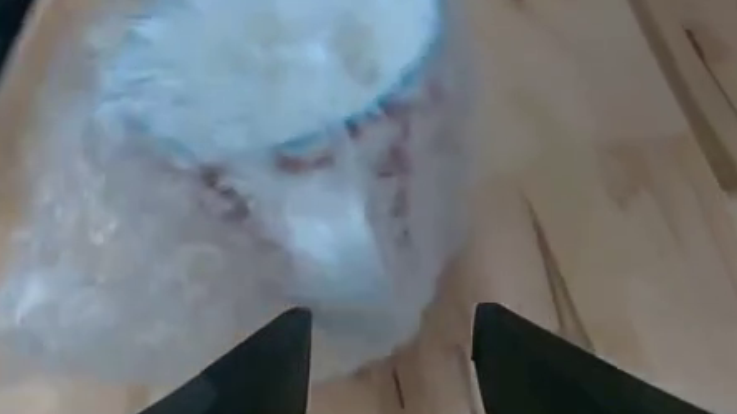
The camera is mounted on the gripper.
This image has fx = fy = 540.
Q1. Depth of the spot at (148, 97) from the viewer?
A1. 5.4 in

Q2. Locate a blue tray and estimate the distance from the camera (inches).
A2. no blue tray in view

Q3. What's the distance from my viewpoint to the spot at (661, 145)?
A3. 8.9 in

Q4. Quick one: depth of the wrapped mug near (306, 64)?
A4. 5.4 in

